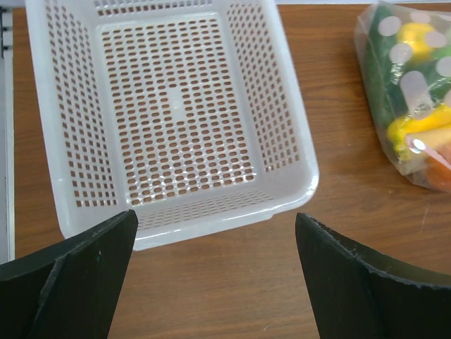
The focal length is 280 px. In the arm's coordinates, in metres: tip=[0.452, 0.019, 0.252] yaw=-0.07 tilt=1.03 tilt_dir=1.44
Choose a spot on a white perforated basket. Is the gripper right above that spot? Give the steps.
White perforated basket: pixel (174, 121)
Going straight down, the gripper lands at: (207, 220)
Gap right in the image ≈ -0.046 m
Gap up in the image ≈ 0.137 m
Image right, in the arm's axes = (cos(yaw), sin(yaw)) = (cos(-0.07), sin(-0.07)) = (0.998, -0.070)
Image up, in the arm's axes = (-sin(yaw), cos(yaw)) = (0.070, 0.998)
Move = gap right × image right + gap up × image up = -0.046 × (0.998, -0.070) + 0.137 × (0.070, 0.998) = (-0.036, 0.140) m
New position = tip + move = (0.452, 0.019) + (-0.036, 0.140) = (0.416, 0.159) m
Length of the move = √((-0.036)² + 0.140²) = 0.145 m
Lined up (within 0.02 m)? 0.145 ≥ 0.02, so no
